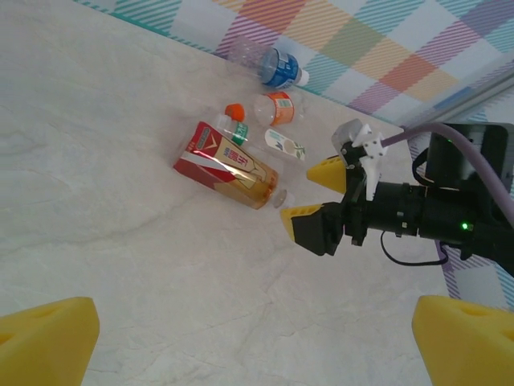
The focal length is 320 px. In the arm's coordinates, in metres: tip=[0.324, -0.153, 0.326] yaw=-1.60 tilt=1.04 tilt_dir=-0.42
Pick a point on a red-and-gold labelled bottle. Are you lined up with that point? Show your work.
Red-and-gold labelled bottle: pixel (228, 166)
Where the gripper would land if lowered straight down: (93, 341)
Error right in the image ≈ 0.112 m
Error up in the image ≈ 0.208 m
Image right, in the arm's axes = (cos(yaw), sin(yaw)) = (cos(-1.60), sin(-1.60)) = (-0.029, -1.000)
Image up, in the arm's axes = (-sin(yaw), cos(yaw)) = (1.000, -0.029)
Move = error right × image right + error up × image up = 0.112 × (-0.029, -1.000) + 0.208 × (1.000, -0.029) = (0.205, -0.118) m
Target = tip + move = (0.324, -0.153) + (0.205, -0.118) = (0.529, -0.271) m
Length of the move = √(0.205² + (-0.118)²) = 0.237 m
Lined up (within 0.02 m)? 0.237 ≥ 0.02, so no
